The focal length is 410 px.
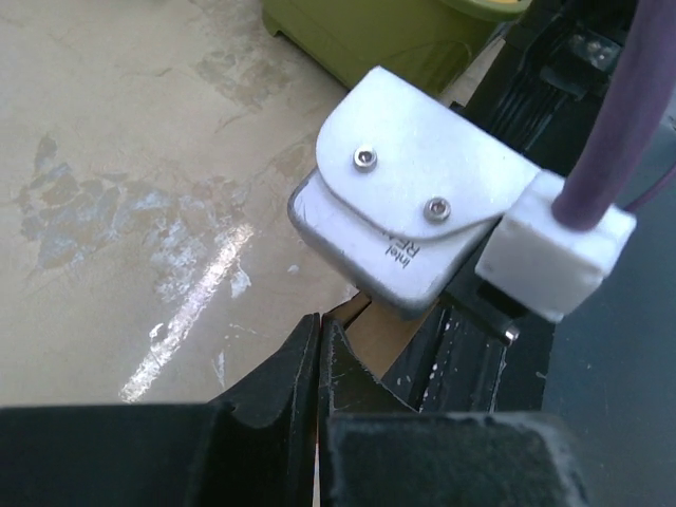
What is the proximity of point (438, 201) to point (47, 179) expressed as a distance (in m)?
0.349

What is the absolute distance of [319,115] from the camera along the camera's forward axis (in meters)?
0.438

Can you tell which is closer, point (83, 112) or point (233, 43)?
point (83, 112)

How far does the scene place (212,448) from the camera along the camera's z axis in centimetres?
3.5

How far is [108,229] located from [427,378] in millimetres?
289

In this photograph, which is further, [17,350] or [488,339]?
[488,339]

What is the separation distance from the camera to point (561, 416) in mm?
378

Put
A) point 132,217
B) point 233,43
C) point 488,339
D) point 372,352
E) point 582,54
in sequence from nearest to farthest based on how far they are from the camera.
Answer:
point 582,54
point 372,352
point 132,217
point 488,339
point 233,43

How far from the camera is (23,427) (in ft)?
0.105

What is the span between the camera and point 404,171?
88 mm

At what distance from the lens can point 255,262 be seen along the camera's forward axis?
0.349 m

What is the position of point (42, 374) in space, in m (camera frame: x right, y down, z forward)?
(-0.200, 0.078, 0.270)

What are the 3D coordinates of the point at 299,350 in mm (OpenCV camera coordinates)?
(-12, 24, 107)

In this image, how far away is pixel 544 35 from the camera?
130 mm

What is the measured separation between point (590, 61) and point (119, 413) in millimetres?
149

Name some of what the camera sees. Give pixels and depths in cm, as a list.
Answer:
- box (390,333): 17.5 cm

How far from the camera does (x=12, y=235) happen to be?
0.296 m

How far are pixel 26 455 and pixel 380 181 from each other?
73 millimetres
